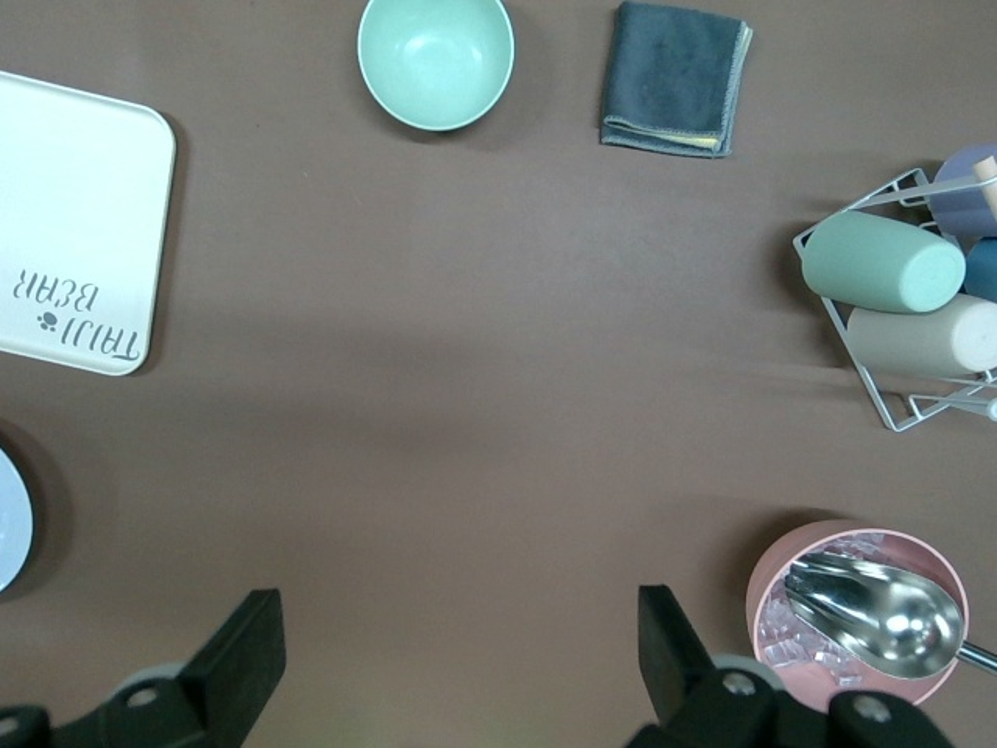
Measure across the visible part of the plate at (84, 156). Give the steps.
Real size ≈ 26.6 cm
Edges: (55, 363), (90, 94)
Apparent size = √((90 - 55)² + (363 - 94)²) = 271 px
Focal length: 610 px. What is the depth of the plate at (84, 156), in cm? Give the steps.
Depth = focal length · real size / apparent size = 610 · 26.6 / 271 = 59.9 cm
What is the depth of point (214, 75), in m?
0.569
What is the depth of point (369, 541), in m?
0.642
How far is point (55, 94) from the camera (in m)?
0.569
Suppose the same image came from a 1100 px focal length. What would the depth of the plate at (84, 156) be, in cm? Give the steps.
Depth = focal length · real size / apparent size = 1100 · 26.6 / 271 = 108.0 cm
